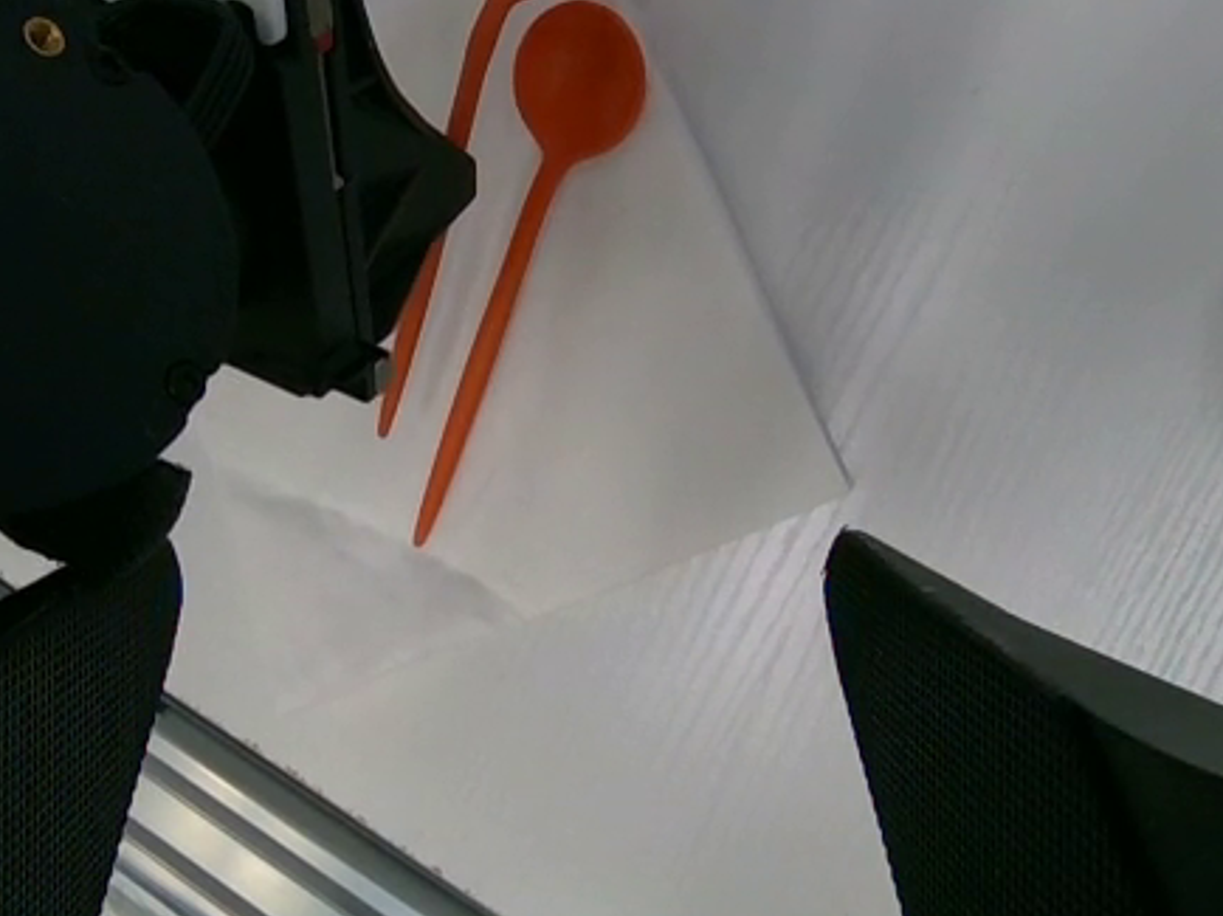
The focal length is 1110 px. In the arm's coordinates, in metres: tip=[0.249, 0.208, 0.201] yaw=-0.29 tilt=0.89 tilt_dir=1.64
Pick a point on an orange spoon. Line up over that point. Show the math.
Orange spoon: pixel (581, 71)
Spot straight below the gripper: (762, 452)
Offset right in the picture ~ -0.049 m
Offset up in the picture ~ 0.108 m
Picture right, in the arm's axes = (cos(yaw), sin(yaw)) = (cos(-0.29), sin(-0.29)) = (0.958, -0.286)
Picture up, in the arm's axes = (-sin(yaw), cos(yaw)) = (0.286, 0.958)
Move = offset right * picture right + offset up * picture up = -0.049 * (0.958, -0.286) + 0.108 * (0.286, 0.958) = (-0.016, 0.117) m
New position = tip + move = (0.249, 0.208) + (-0.016, 0.117) = (0.233, 0.325) m
Distance to move = sqrt((-0.016)**2 + 0.117**2) = 0.118 m
Lined up before the move (within 0.02 m)? 0.118 >= 0.02, so no
